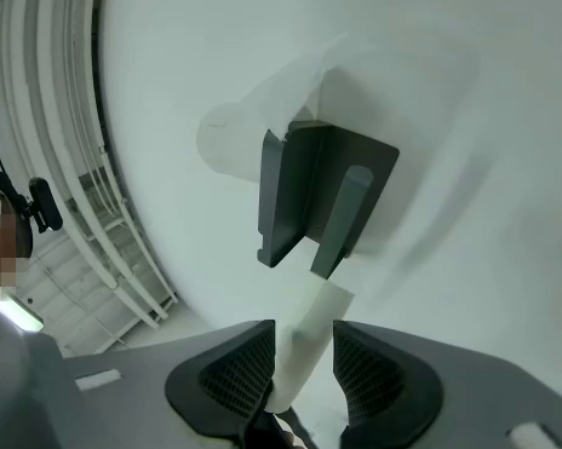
Find the depth of pixel 464,242.

Somewhere near 14.5 centimetres.

How far back from the lens is pixel 199,312?

About 176.6 centimetres from the camera.

If you measured from the camera, would pixel 250,202 or pixel 205,208 be closer?

Pixel 250,202 is closer.

Seen from the camera, which is farther off, pixel 395,218 or pixel 258,117?

Pixel 395,218 lies farther out.

Can you tell how far pixel 179,303 is from the camera?

The depth is 208.6 centimetres.

What's the spatial distance between pixel 258,117 and pixel 179,303?

The distance is about 255.4 centimetres.

